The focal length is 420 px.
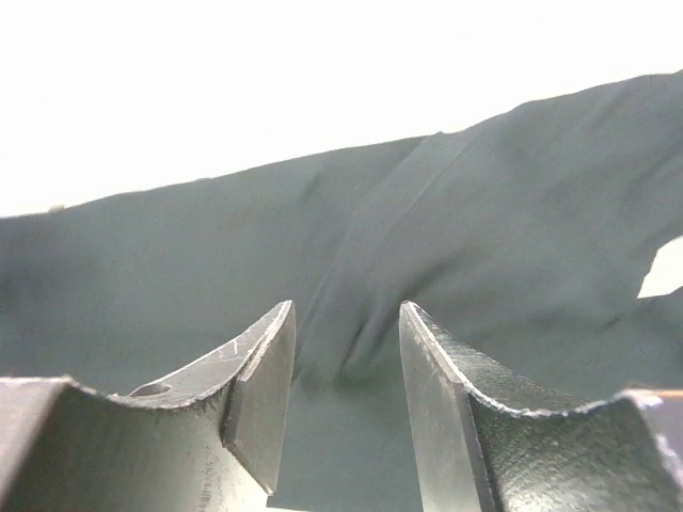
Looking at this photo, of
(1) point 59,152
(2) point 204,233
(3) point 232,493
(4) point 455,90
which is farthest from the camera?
(1) point 59,152

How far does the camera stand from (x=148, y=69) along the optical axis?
0.315m

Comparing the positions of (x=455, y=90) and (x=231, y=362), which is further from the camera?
(x=455, y=90)

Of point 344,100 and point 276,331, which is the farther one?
point 344,100

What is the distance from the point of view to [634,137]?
228 mm

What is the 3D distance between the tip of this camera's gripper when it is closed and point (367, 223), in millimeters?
124

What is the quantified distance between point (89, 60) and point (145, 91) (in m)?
0.063

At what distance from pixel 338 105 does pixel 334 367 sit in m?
0.170

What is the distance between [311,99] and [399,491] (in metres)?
0.259

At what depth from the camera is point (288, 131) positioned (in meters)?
0.283

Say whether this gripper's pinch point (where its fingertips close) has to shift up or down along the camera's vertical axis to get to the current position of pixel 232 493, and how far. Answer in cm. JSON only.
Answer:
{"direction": "down", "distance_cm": 2.4}

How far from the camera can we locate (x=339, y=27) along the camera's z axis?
0.274 meters

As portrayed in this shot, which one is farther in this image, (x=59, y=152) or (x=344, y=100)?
(x=59, y=152)

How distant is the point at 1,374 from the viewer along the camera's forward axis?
352 mm

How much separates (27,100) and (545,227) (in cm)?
41.4

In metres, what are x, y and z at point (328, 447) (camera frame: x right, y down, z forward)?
(-0.014, 0.122, 0.275)

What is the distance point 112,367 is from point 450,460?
320 mm

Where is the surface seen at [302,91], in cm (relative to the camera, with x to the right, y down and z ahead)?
(-3.2, -11.5, 28.1)

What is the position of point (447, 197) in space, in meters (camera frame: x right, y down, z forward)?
(0.059, -0.039, 0.254)

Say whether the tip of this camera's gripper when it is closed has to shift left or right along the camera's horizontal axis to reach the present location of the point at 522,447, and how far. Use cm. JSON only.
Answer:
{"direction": "right", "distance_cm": 2.2}

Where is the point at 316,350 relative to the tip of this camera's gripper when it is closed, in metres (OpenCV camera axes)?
(-0.020, 0.038, 0.119)

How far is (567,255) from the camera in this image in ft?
0.778

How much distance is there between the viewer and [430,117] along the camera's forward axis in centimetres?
25.8

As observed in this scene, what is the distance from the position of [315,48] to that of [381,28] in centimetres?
4.5

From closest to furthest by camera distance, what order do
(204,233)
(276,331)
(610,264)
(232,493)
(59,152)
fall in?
(232,493) < (276,331) < (610,264) < (204,233) < (59,152)

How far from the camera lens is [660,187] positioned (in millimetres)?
225

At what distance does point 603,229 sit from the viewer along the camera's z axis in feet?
0.762
